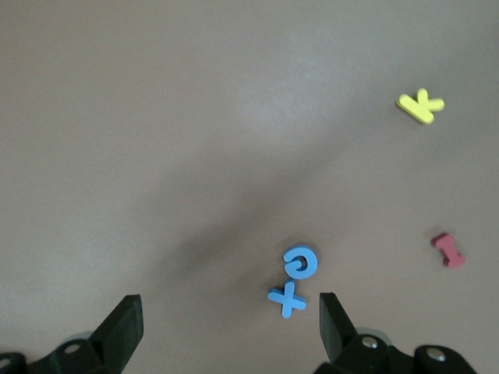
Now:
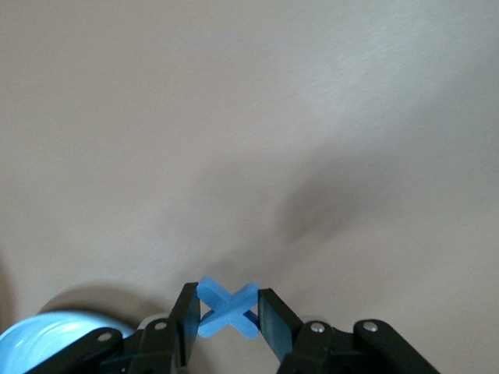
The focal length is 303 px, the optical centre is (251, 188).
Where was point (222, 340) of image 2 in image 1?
out of view
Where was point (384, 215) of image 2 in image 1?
[211, 310]
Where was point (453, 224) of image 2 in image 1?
[252, 320]
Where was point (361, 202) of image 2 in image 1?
[196, 301]
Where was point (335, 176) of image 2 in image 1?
[180, 283]
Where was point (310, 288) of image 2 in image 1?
[162, 353]
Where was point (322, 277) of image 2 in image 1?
[170, 347]
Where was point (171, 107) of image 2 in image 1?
[69, 224]
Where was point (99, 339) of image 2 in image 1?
on the gripper
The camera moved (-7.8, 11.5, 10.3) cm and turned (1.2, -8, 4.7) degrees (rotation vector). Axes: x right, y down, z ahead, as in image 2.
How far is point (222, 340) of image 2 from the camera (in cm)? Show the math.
Same point in image 1: out of view, so can't triangulate
Depth ≈ 24.1 cm
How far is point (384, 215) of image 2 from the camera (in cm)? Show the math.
Same point in image 1: (211, 310)
Lens distortion: small
Corrected for the turn = (211, 310) rotated by (-1.2, 8, -4.7) degrees = (264, 318)
Shift in x = 264 - 384 = -120 px
Pixels from centre = 264 - 251 = 13 px
Depth = (focal length * move right - pixels from centre * move ahead) / shift = (303 * (-7.8) - 13 * 10.3) / (-120) = (-2363.4 - 133.9) / (-120) = -2497.3 / (-120) = 20.8 cm
